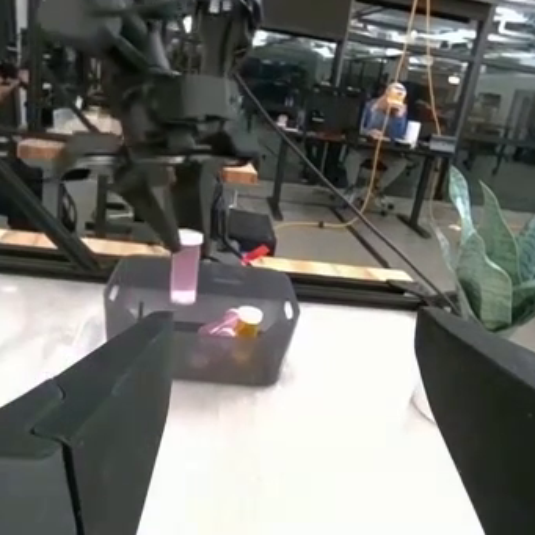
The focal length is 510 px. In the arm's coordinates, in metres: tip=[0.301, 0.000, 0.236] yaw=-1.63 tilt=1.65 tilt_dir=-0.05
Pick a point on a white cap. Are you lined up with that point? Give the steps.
White cap: pixel (192, 239)
Spot straight below the gripper: below the picture
Gap right in the picture ≈ -0.059 m
Gap up in the picture ≈ 0.312 m
Picture right, in the arm's axes = (cos(yaw), sin(yaw)) = (cos(-1.63), sin(-1.63)) = (-0.059, -0.998)
Picture up, in the arm's axes = (-sin(yaw), cos(yaw)) = (0.998, -0.059)
Move = gap right · picture right + gap up · picture up = -0.059 · (-0.059, -0.998) + 0.312 · (0.998, -0.059) = (0.315, 0.040) m
New position = tip + move = (0.301, 0.000) + (0.315, 0.040) = (0.616, 0.040) m
Distance to move = √(0.315² + 0.040²) = 0.318 m
Lined up (within 0.02 m)? 0.318 ≥ 0.02, so no
